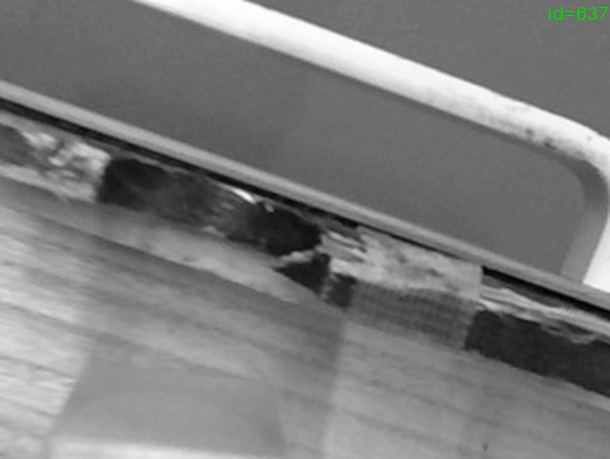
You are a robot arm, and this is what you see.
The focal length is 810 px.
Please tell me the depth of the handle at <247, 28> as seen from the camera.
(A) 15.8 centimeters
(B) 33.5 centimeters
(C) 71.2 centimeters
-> A
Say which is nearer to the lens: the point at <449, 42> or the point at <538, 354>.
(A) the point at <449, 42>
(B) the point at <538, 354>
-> B
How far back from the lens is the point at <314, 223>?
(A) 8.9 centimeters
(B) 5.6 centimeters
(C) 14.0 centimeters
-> C
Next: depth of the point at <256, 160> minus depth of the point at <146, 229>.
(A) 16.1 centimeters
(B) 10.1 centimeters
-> A
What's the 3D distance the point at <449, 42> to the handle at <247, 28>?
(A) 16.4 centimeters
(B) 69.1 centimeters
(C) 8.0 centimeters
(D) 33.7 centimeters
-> A
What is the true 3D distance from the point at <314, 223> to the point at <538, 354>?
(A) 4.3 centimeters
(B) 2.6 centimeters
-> A
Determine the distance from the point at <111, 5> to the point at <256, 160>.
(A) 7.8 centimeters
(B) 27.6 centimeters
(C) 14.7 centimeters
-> A
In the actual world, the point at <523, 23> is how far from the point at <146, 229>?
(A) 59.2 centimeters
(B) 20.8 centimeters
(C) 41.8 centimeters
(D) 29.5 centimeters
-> B
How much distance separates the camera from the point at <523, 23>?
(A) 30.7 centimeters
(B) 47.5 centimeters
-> A
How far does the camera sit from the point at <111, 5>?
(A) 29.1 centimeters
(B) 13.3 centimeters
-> A
